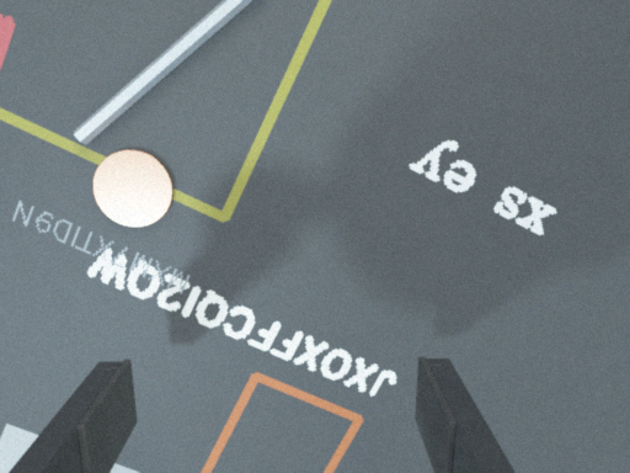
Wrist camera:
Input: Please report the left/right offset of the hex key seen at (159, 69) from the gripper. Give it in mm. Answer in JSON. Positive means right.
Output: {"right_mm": -30}
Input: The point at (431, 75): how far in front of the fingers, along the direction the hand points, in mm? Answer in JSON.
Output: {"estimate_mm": 28}
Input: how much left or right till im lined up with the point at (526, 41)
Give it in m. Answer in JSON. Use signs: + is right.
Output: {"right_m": 0.067}
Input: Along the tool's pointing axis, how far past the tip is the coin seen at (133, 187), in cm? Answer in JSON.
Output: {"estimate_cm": 2.3}
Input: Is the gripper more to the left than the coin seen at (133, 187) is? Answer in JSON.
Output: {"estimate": false}
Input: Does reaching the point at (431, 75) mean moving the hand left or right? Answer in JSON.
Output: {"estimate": "right"}
